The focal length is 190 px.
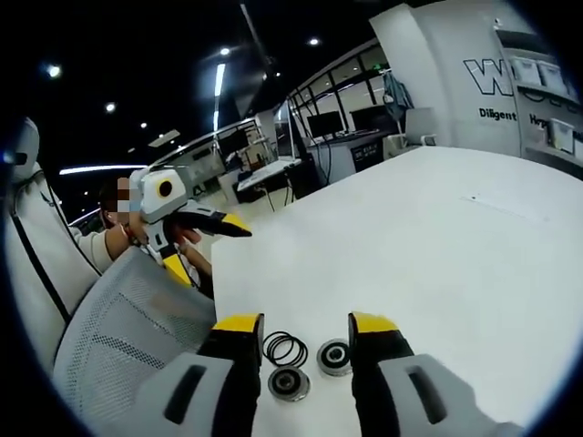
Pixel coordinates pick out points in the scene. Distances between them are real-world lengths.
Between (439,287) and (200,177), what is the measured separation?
17.538 ft

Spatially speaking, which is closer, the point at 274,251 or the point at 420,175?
the point at 274,251

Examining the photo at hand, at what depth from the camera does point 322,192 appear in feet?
2.173

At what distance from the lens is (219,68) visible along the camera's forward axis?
2.070 metres

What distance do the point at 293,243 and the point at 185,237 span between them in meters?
0.228

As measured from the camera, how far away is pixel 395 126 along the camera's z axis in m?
2.052

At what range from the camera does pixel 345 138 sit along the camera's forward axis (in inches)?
87.80

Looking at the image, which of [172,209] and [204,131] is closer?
[172,209]

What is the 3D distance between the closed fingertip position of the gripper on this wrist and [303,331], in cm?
12.0

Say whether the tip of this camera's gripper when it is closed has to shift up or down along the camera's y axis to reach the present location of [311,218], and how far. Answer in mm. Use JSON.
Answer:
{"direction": "up", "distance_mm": 78}

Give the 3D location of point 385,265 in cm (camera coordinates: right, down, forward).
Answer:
(13.2, 6.4, 27.5)

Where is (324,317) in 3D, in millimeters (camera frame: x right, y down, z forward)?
(31, 122, 231)

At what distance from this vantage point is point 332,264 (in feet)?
1.053

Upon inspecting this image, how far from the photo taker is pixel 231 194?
3.616 meters

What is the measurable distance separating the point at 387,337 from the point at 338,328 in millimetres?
156

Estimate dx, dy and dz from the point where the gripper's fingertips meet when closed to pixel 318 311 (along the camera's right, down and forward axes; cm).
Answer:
(2.0, 5.7, 11.6)

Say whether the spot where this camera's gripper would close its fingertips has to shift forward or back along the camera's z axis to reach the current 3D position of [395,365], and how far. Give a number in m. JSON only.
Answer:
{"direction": "back", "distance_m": 0.076}

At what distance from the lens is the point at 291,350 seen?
19.8 centimetres

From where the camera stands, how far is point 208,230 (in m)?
0.268

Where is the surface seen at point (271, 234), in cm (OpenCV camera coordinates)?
(-7.7, 2.7, 49.9)

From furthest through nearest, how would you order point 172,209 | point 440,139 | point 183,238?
point 440,139 → point 183,238 → point 172,209

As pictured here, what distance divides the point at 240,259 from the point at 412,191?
0.477m

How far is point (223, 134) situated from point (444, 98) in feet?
15.809

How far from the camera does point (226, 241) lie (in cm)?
55.2

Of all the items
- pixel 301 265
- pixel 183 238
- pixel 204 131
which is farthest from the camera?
pixel 204 131

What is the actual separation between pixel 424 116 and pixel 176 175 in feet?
7.950

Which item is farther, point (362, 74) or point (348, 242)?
point (362, 74)
